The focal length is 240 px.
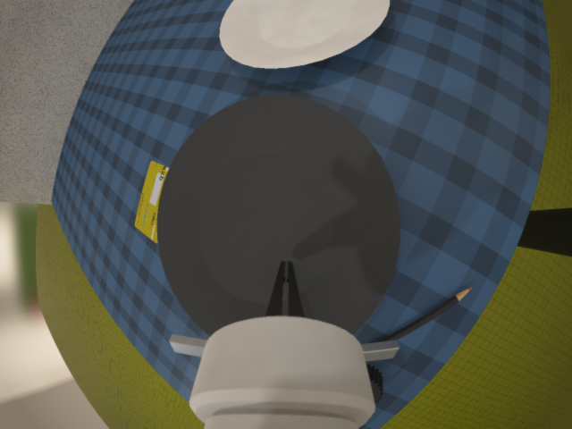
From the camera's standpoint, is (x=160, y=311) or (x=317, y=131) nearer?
(x=317, y=131)

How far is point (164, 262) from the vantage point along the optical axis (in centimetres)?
21.8

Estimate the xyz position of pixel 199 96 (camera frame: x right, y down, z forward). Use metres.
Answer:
(-0.095, -0.130, 0.230)

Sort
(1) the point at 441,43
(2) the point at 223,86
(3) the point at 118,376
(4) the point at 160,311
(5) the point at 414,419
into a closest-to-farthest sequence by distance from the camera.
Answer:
(1) the point at 441,43
(2) the point at 223,86
(4) the point at 160,311
(5) the point at 414,419
(3) the point at 118,376

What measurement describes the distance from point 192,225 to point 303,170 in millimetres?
118

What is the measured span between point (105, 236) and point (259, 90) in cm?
31.0

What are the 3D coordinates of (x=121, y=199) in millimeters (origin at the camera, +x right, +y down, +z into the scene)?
(-229, -20, 277)

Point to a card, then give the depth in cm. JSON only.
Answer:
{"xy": [150, 200], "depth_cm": 25.0}

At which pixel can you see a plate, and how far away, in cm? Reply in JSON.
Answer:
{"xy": [275, 211], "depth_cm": 18.9}

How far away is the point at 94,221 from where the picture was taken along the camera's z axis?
1.023ft

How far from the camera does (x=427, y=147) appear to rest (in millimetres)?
152

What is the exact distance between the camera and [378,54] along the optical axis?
164mm

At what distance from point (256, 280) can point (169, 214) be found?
0.363ft

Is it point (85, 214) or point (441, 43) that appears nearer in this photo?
point (441, 43)

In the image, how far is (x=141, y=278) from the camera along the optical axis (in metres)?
0.258

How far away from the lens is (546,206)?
551mm

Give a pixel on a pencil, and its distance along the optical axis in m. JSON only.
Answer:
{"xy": [425, 317], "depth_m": 0.143}

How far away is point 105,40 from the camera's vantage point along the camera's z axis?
1.215ft

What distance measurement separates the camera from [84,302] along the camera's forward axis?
169.4 cm

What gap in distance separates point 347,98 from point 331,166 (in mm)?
62
